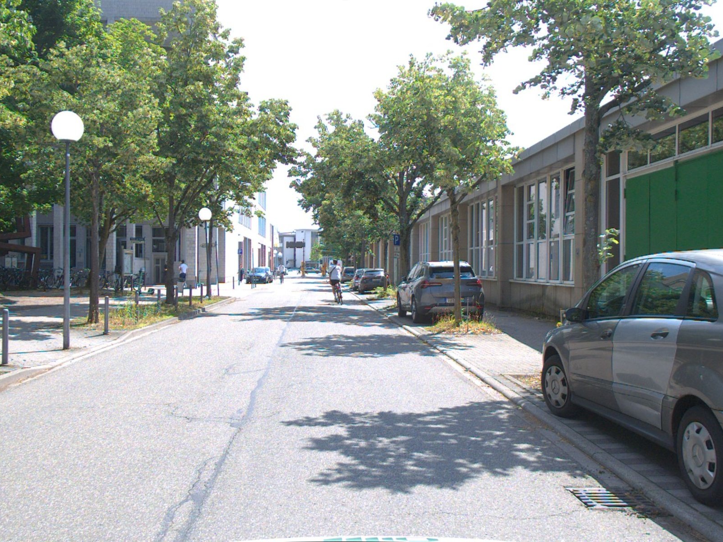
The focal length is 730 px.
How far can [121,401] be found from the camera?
328 inches

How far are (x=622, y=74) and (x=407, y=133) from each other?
7.68 m

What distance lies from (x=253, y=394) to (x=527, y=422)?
3.23 metres

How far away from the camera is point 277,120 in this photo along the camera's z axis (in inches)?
1049

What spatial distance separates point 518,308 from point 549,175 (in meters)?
4.81

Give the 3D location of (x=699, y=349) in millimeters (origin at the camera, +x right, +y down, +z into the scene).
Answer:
(2250, 496, 4922)

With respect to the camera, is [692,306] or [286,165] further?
[286,165]

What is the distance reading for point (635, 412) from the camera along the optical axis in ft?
20.1

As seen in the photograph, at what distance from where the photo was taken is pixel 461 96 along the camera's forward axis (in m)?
16.3

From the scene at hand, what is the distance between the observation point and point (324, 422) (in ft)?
23.9

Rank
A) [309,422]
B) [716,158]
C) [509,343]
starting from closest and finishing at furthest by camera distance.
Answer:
[309,422] → [716,158] → [509,343]

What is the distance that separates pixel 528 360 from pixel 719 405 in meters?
7.48

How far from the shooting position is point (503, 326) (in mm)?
18133

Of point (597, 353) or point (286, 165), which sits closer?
point (597, 353)

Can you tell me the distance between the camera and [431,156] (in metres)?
17.2

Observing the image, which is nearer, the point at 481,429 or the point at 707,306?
the point at 707,306

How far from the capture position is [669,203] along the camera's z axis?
47.5 ft

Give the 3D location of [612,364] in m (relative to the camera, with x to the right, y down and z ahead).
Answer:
(2.18, 0.77, 6.40)

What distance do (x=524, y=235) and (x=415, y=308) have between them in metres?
5.41

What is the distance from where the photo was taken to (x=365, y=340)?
15.5 metres

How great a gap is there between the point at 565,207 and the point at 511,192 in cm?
484

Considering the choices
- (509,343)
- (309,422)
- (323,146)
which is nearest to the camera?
(309,422)

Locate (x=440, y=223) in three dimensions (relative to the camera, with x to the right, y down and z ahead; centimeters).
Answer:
(437, -248, 4044)
